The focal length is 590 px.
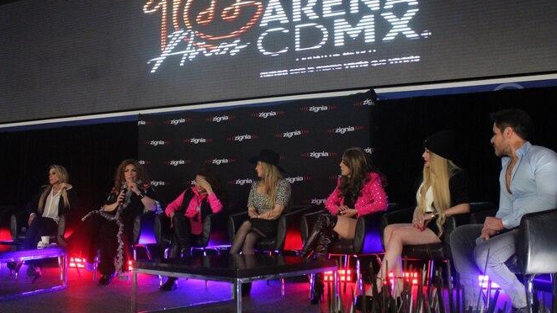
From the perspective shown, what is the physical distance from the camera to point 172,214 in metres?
4.87

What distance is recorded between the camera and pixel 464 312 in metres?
1.01

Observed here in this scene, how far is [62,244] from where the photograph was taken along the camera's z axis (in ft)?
17.8

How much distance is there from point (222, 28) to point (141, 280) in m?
2.63

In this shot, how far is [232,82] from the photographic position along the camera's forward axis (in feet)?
19.3

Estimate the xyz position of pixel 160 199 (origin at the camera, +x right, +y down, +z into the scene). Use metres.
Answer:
(-1.22, 0.45, 6.03)

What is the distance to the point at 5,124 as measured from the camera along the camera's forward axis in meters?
7.19

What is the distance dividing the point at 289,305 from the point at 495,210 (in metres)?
1.47

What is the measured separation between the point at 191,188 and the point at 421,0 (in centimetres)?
263

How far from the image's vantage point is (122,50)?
21.3 feet

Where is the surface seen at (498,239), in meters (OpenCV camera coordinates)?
(1.12, 0.42, 3.02)

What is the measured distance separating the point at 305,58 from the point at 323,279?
2342mm

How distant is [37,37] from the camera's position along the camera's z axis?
23.2 feet

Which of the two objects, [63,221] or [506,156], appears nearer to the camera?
[506,156]

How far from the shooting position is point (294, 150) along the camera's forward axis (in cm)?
547

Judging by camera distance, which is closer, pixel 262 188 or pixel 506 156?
pixel 506 156

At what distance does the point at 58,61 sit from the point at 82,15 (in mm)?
616

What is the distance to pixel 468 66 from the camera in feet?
16.4

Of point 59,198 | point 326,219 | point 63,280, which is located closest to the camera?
point 326,219

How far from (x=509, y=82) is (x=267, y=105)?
84.4 inches

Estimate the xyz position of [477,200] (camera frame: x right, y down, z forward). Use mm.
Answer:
(1638, 365, 4889)

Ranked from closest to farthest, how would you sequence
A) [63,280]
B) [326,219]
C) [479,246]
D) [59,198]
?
[479,246] < [326,219] < [63,280] < [59,198]

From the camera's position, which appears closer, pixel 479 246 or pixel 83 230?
pixel 479 246
